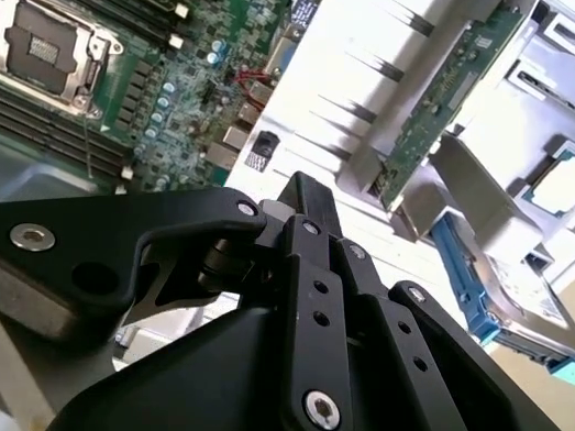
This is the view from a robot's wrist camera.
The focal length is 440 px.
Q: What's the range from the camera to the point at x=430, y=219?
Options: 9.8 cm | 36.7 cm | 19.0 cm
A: 36.7 cm
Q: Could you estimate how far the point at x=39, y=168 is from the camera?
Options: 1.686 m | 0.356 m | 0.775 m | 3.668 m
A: 0.356 m
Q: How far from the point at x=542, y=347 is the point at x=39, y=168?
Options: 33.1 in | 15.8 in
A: 15.8 in
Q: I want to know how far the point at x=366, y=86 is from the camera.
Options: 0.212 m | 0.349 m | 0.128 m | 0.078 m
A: 0.349 m
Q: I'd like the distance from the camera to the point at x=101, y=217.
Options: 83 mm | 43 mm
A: 83 mm
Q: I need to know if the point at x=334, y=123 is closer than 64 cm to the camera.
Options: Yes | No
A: Yes
